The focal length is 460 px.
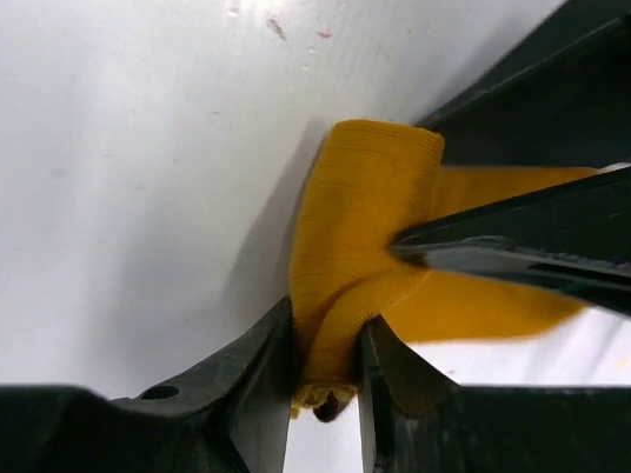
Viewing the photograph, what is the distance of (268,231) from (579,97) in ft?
0.334

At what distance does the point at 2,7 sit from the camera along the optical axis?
0.379 feet

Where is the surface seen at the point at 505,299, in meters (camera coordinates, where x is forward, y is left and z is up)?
(0.183, -0.077, -0.026)

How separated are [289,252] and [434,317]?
0.063m

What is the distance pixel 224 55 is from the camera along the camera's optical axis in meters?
0.135

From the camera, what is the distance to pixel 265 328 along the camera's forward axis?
113mm

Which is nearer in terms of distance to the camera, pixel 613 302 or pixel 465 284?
pixel 613 302

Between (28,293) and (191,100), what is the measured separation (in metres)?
0.075

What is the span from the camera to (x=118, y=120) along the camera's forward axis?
0.434 feet

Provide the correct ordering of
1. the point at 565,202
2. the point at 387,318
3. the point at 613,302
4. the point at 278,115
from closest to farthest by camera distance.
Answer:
1. the point at 565,202
2. the point at 613,302
3. the point at 278,115
4. the point at 387,318

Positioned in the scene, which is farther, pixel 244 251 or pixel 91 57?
pixel 244 251

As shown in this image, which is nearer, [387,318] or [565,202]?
[565,202]

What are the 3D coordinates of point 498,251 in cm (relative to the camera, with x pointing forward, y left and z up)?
(10.8, -4.4, -0.4)

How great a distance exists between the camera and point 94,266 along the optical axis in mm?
145

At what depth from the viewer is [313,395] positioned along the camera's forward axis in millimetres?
124

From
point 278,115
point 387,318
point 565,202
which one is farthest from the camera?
point 387,318

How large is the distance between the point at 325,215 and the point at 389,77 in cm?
5.9

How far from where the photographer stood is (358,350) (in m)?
0.117

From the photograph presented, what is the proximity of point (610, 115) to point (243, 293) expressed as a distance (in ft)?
0.417

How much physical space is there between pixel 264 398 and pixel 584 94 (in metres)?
0.112

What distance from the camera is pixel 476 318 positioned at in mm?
183

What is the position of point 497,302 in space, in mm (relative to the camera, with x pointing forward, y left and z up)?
(183, -74, -27)

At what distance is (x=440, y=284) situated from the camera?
0.571ft
